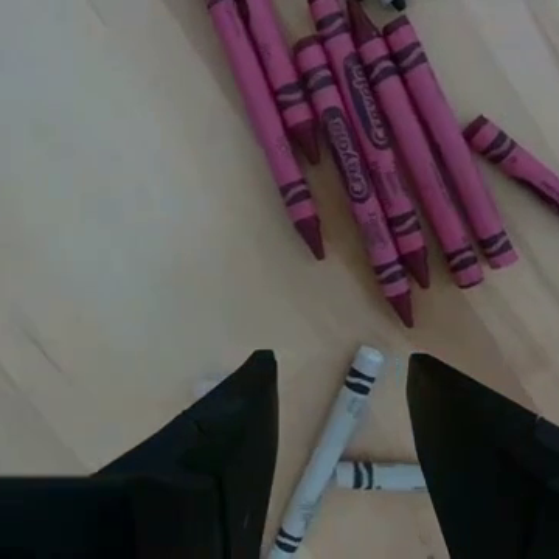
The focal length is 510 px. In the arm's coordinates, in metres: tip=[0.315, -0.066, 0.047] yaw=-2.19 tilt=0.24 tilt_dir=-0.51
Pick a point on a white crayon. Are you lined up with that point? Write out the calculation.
White crayon: at (367, 365)
Going straight down, the gripper lands at: (339, 318)
Offset right in the picture ≈ 0.009 m
Offset up in the picture ≈ -0.014 m
Picture right, in the arm's axes = (cos(yaw), sin(yaw)) = (cos(-2.19), sin(-2.19)) = (-0.580, -0.814)
Picture up, in the arm's axes = (-sin(yaw), cos(yaw)) = (0.814, -0.580)
Move = offset right × picture right + offset up × picture up = 0.009 × (-0.580, -0.814) + (-0.014) × (0.814, -0.580) = (-0.017, 0.001) m
Target = tip + move = (0.315, -0.066) + (-0.017, 0.001) = (0.298, -0.065) m
Distance to move = √((-0.017)² + 0.001²) = 0.017 m
Lined up (within 0.02 m)? 0.017 < 0.02, so yes
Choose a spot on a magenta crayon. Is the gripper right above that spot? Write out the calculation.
Magenta crayon: at (312, 59)
Going straight down, the gripper lands at: (339, 318)
Offset right in the picture ≈ -0.009 m
Offset up in the picture ≈ 0.078 m
Picture right, in the arm's axes = (cos(yaw), sin(yaw)) = (cos(-2.19), sin(-2.19)) = (-0.580, -0.814)
Picture up, in the arm's axes = (-sin(yaw), cos(yaw)) = (0.814, -0.580)
Move = offset right × picture right + offset up × picture up = -0.009 × (-0.580, -0.814) + 0.078 × (0.814, -0.580) = (0.069, -0.038) m
Target = tip + move = (0.315, -0.066) + (0.069, -0.038) = (0.384, -0.104) m
Distance to move = √(0.069² + (-0.038)²) = 0.079 m
Lined up (within 0.02 m)? 0.079 ≥ 0.02, so no
